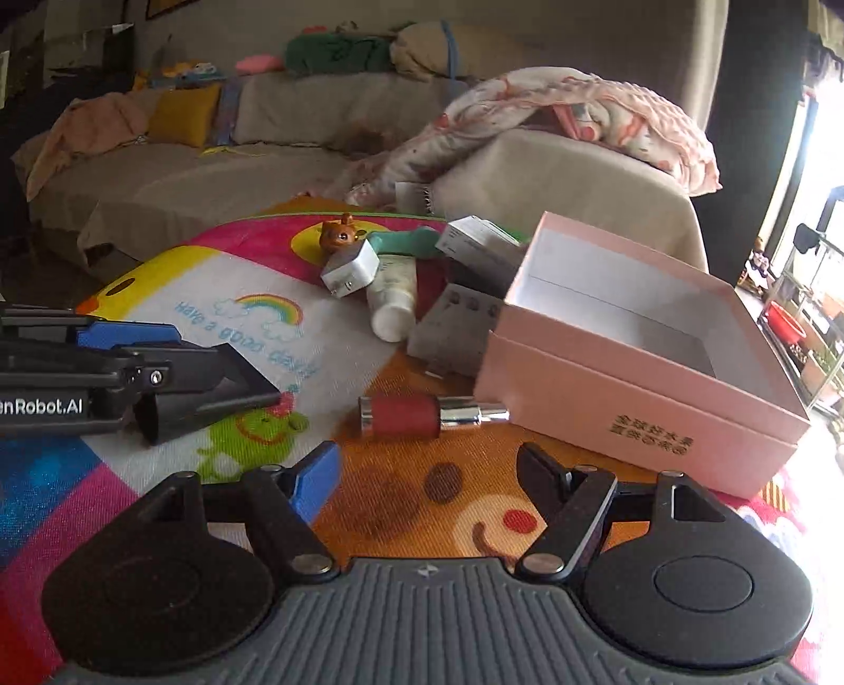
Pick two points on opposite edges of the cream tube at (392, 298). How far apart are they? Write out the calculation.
Actual size ~ 3.2 cm
Edges: (367, 298), (415, 298)
Size in pixels = 415 - 367 = 48 px
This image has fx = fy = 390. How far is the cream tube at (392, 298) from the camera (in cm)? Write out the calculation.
Distance from the camera = focal length * actual size / size in pixels = 390 * 3.2 / 48 = 26.0 cm
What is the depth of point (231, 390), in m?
0.160
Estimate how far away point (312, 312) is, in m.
0.266
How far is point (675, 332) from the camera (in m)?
0.323
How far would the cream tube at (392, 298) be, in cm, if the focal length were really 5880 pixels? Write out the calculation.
Distance from the camera = focal length * actual size / size in pixels = 5880 * 3.2 / 48 = 392.0 cm
